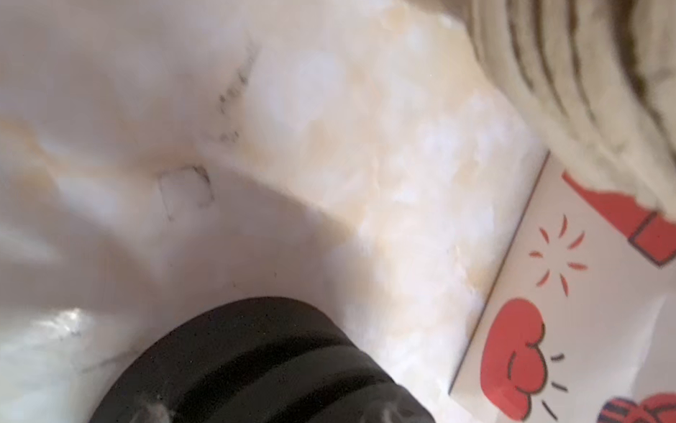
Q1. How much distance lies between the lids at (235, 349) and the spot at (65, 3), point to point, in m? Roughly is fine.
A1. 0.08 meters

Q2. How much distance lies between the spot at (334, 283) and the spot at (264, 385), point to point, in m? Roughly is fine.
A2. 0.05 meters

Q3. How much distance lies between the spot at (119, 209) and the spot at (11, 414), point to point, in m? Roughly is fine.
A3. 0.05 meters

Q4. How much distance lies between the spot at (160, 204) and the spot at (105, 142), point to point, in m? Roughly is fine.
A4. 0.02 meters

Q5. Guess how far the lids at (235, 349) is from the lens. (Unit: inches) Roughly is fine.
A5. 5 inches

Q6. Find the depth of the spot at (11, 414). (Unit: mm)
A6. 105 millimeters

